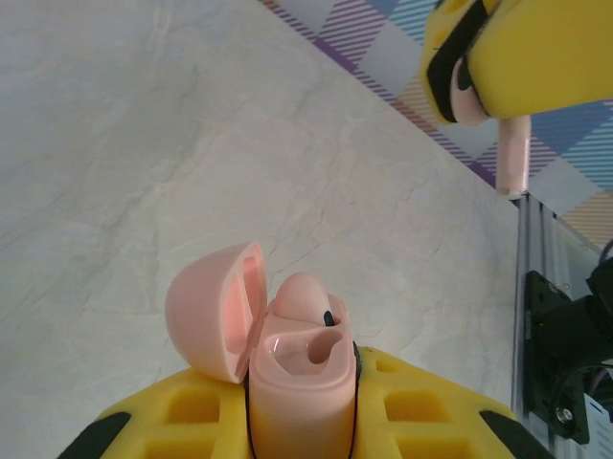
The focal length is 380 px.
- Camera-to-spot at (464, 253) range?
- 44.9 centimeters.
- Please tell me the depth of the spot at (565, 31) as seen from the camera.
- 6.5 centimeters.
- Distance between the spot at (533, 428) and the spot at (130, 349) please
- 35.1 centimeters.
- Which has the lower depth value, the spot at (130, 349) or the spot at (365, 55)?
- The spot at (130, 349).
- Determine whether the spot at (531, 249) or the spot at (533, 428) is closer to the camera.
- The spot at (533, 428).
